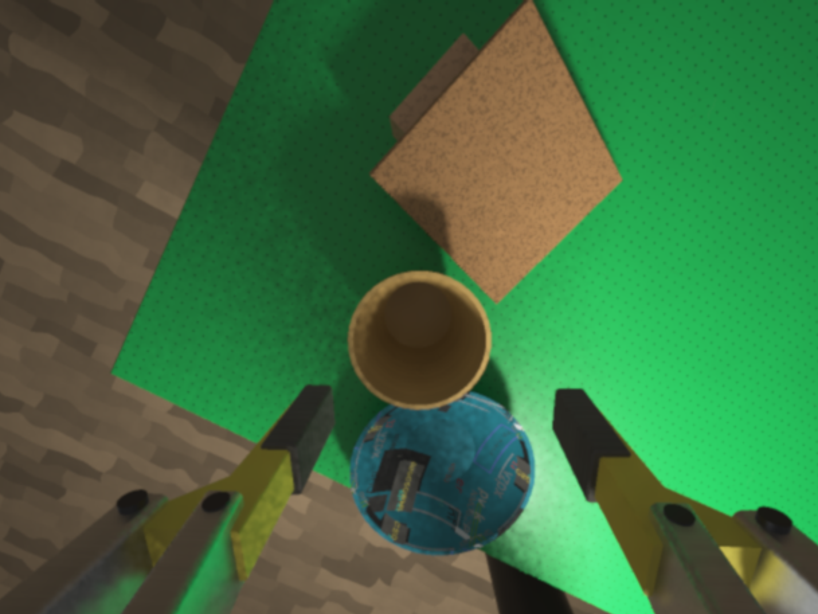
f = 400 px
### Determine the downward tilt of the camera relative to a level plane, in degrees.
Roughly 80°.

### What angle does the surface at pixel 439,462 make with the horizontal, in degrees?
Roughly 0°.

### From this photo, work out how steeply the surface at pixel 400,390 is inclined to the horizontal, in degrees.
Roughly 81°.

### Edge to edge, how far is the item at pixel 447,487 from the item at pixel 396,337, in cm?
Roughly 1.5 centimetres.

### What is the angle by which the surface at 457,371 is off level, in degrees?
Roughly 82°.

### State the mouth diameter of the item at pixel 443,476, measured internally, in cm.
Roughly 14.6 centimetres.

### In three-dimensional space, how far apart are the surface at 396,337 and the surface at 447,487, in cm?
Roughly 15.1 centimetres.

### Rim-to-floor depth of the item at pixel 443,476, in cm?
Roughly 3.9 centimetres.

